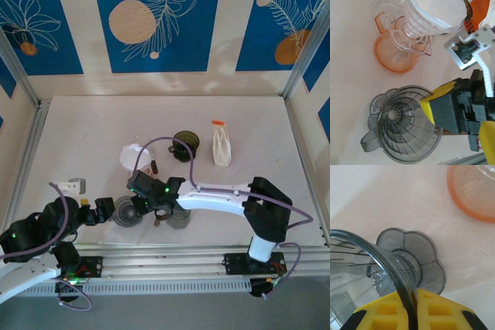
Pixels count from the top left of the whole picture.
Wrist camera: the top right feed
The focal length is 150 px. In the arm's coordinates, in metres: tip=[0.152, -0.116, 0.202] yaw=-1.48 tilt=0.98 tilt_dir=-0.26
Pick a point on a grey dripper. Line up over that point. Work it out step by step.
Grey dripper: at (401, 134)
Spot straight below the gripper: (351, 138)
Error right in the image ≈ 0.070 m
Error up in the image ≈ 0.006 m
Image right, in the arm's axes = (cos(yaw), sin(yaw)) = (cos(-1.48), sin(-1.48)) = (0.091, -0.996)
Image up, in the arm's axes = (-sin(yaw), cos(yaw)) = (0.996, 0.091)
Move = error right * image right + error up * image up = 0.070 * (0.091, -0.996) + 0.006 * (0.996, 0.091) = (0.012, -0.069) m
New position = tip + move = (0.152, -0.116) + (0.012, -0.069) = (0.164, -0.185) m
Distance to move = sqrt(0.012^2 + (-0.069)^2) = 0.070 m
Lined up already (within 0.02 m)? 0.070 >= 0.02, so no
